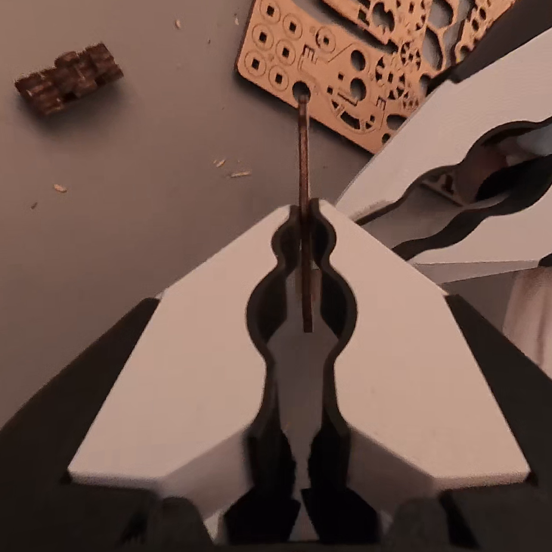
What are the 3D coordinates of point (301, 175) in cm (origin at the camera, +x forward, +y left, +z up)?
(14.3, -0.8, 3.1)

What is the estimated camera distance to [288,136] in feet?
0.695

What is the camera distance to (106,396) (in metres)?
0.079

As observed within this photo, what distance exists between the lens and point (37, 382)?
16.6 cm

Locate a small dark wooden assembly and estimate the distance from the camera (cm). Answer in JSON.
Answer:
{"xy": [68, 77], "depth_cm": 14.9}

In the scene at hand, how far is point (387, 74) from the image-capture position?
238 mm

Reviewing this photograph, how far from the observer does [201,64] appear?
0.188 m

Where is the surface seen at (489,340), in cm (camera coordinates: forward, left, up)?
(8.4, -3.8, -1.1)

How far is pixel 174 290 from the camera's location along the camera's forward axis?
0.329 ft

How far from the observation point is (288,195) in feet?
0.703

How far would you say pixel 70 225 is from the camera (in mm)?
167
